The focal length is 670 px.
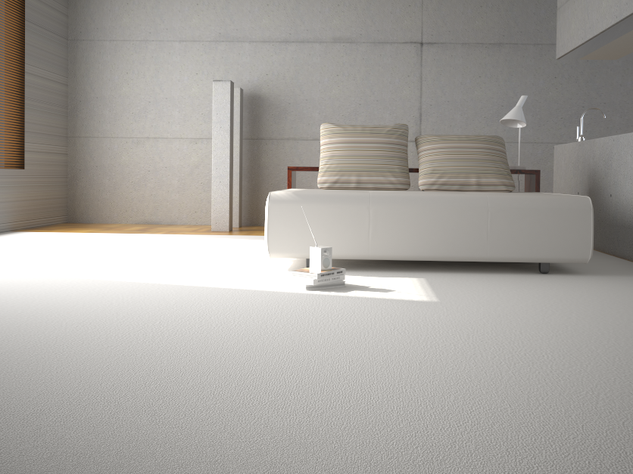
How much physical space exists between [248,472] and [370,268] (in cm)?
320

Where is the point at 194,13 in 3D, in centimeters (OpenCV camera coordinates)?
(-152, -280, 828)

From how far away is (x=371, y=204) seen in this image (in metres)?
4.37

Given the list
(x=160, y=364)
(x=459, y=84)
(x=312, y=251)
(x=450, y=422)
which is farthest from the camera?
(x=459, y=84)

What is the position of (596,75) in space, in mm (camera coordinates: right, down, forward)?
(3452, -1986, 8019)

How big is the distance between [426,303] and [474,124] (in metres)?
5.32

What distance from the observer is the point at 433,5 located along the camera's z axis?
8.07 m

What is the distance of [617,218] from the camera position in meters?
5.45

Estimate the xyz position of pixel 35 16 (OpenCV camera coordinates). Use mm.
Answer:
(-3181, -2503, 7563)

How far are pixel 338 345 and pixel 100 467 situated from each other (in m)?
1.17

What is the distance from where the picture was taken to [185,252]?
549 cm

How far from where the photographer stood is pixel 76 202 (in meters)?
8.59

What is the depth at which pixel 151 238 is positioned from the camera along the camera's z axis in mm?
6636

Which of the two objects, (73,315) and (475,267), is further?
(475,267)

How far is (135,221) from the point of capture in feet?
28.1

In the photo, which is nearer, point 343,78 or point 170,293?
point 170,293

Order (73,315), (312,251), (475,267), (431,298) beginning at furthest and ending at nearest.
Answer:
(475,267) > (312,251) > (431,298) > (73,315)

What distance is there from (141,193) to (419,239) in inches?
200

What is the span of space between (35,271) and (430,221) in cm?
255

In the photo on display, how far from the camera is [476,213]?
4.33 m

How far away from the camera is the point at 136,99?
8.43 metres

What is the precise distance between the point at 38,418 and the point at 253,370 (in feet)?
2.15

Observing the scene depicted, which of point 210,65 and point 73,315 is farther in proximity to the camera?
point 210,65
